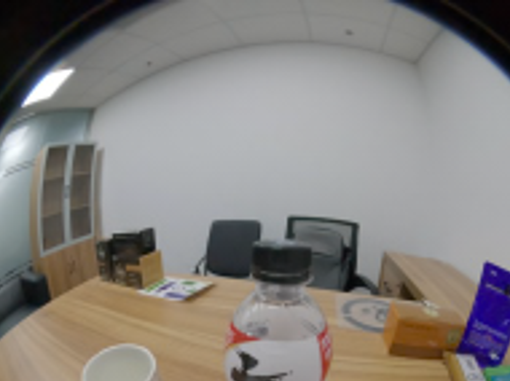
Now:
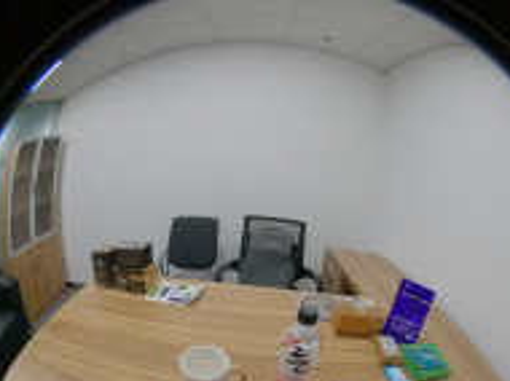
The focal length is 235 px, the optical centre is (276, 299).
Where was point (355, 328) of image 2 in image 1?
[421, 343]
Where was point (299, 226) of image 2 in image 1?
[350, 227]
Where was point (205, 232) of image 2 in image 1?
[245, 235]
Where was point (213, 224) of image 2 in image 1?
[255, 227]
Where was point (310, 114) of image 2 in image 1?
[351, 107]
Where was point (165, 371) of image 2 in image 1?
hidden
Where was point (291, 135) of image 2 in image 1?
[334, 130]
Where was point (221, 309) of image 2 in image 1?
[224, 309]
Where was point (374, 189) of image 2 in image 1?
[431, 187]
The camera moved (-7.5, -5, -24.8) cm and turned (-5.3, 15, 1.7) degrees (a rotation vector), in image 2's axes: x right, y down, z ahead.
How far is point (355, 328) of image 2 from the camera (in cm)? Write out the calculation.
Same point in image 1: (421, 343)
Lens distortion: too large to triangulate
Depth by eye ~ 65.9 cm
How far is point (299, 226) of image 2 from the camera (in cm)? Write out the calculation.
Same point in image 1: (350, 227)
Lens distortion: too large to triangulate
Depth by eye ~ 151.9 cm
